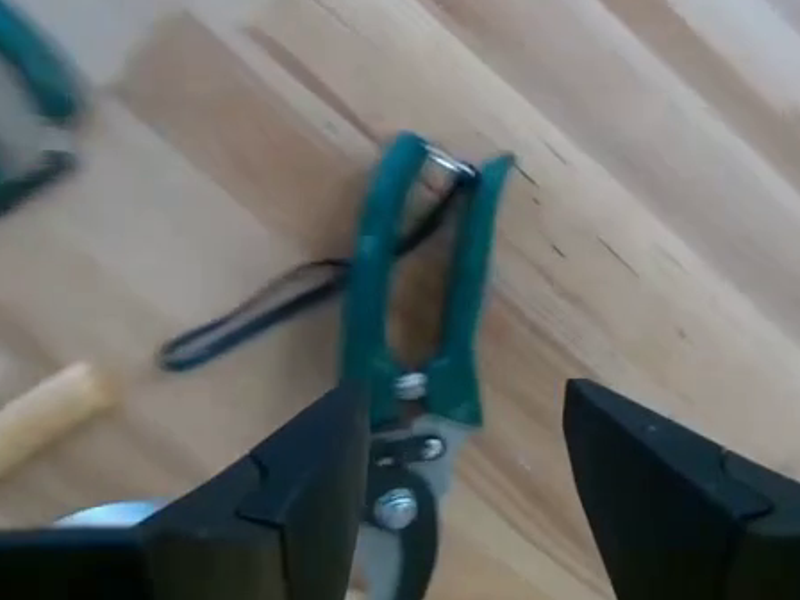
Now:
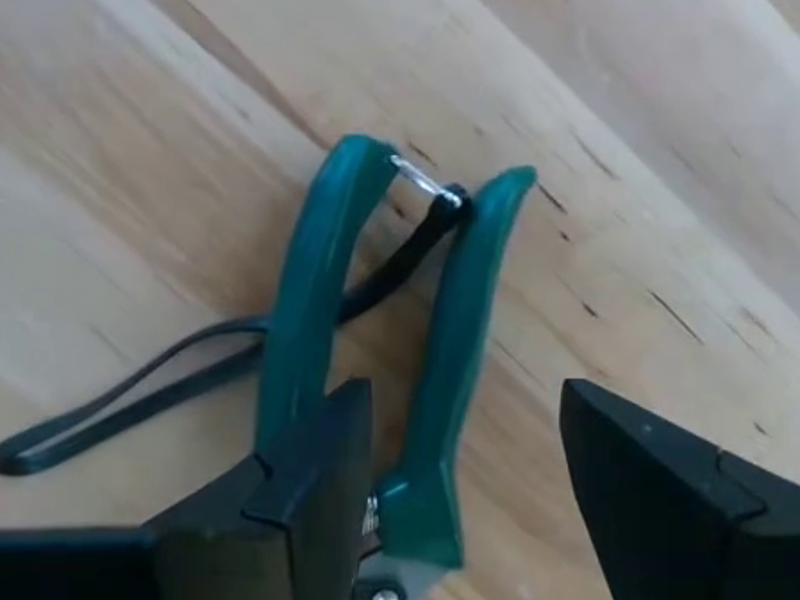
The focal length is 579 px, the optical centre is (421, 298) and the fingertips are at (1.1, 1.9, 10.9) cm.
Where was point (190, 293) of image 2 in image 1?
[289, 242]
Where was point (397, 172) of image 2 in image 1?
[426, 158]
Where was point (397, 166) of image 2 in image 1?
[428, 152]
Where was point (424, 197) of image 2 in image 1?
[444, 173]
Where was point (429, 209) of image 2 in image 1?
[449, 178]
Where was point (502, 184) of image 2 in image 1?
[495, 163]
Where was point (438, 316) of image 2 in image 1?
[457, 256]
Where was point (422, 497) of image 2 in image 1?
[456, 372]
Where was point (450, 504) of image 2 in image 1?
[475, 381]
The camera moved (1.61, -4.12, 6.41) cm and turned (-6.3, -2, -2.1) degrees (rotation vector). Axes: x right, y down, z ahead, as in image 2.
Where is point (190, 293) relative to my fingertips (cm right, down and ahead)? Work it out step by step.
Same point in image 1: (289, 242)
Lens distortion: small
With the camera's turn undone = (289, 242) rotated by (6.3, 2, 2.1) degrees = (311, 173)
Disparity in x = 311 - 190 = 121 px
Pixels from centre = 311 - 421 = -110 px
Depth = (focal length × move right - pixels from centre × move ahead) / disparity = (579 × 1.61 - (-110) × 6.41) / 121 = (932.19 - (-705.1)) / 121 = 1637.29 / 121 = 13.5 cm
Right of the camera = (x - centre x) × depth / focal length = (190 - 421) × 13.5 / 579 = -5.4 cm
Down from the camera = (y - centre y) × depth / focal length = (293 - 298) × 13.5 / 579 = -0.1 cm
Offset = (right, down, depth) - fingertips = (-5.4, -0.1, 13.5) - (1.1, 1.9, 10.9) = (-6.5, -2.0, 2.6) cm
Between the fingers? no
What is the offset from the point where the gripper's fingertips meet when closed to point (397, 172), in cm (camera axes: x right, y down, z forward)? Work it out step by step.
Same point in image 1: (426, 158)
Lens distortion: small
With the camera's turn undone = (426, 158) rotated by (6.3, 2, 2.1) degrees = (453, 89)
Disparity in y = 89 - 172 = -83 px
Pixels from centre = 89 - 298 = -209 px
Depth = (focal length × move down - pixels from centre × move ahead) / disparity = (579 × (-4.12) - (-209) × 6.41) / (-83) = (-2385.48 - (-1339.69)) / (-83) = -1045.79 / (-83) = 12.6 cm
Right of the camera = (x - centre x) × depth / focal length = (397 - 421) × 12.6 / 579 = -0.5 cm
Down from the camera = (y - centre y) × depth / focal length = (172 - 298) × 12.6 / 579 = -2.7 cm
Offset = (right, down, depth) - fingertips = (-0.5, -2.7, 12.6) - (1.1, 1.9, 10.9) = (-1.6, -4.6, 1.7) cm
Between the fingers? no
